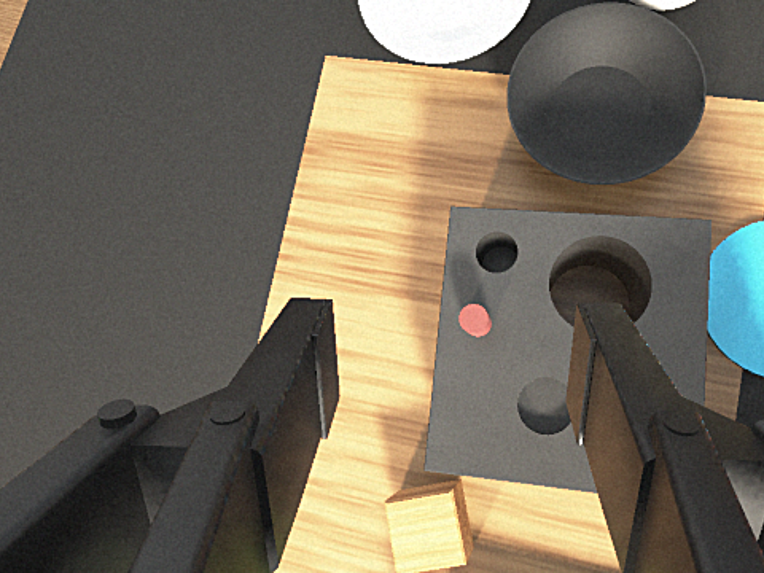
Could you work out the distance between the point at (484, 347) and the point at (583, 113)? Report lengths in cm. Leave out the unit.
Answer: 16.3
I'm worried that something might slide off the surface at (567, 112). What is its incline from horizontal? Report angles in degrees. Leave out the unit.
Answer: 0
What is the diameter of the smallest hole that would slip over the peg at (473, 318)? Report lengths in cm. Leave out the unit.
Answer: 1.3
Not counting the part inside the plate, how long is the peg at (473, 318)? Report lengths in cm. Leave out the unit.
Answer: 1.9
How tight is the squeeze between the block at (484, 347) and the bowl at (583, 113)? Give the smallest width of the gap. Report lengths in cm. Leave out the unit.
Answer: 2.7
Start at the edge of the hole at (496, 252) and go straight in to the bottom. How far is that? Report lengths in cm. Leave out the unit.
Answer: 3.3
